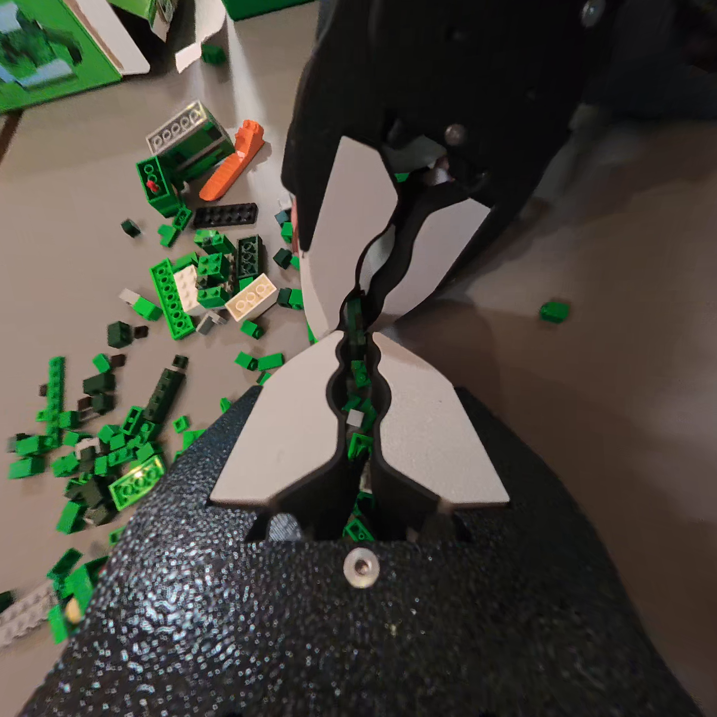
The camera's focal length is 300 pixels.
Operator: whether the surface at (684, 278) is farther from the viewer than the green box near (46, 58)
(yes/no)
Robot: no
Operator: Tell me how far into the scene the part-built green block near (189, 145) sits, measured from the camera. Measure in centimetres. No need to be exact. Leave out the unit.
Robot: 22
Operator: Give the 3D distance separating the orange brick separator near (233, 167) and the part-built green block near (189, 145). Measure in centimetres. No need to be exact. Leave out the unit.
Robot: 3
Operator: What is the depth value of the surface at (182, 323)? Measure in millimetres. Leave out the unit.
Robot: 204
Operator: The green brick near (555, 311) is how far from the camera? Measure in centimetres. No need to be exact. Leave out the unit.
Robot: 16
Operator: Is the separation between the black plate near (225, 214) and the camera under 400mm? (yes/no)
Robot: yes
